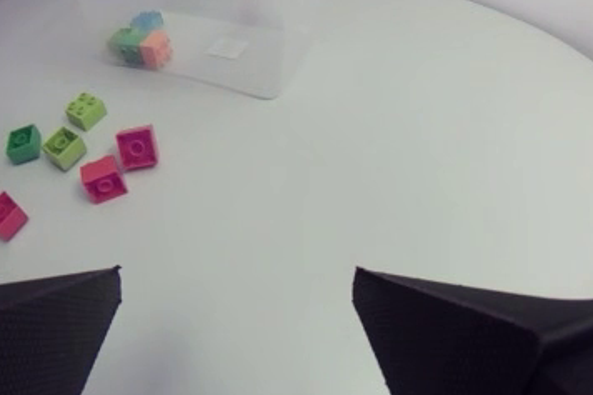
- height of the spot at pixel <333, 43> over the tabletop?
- Roughly 0 mm.
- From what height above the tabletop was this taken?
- Roughly 253 mm.
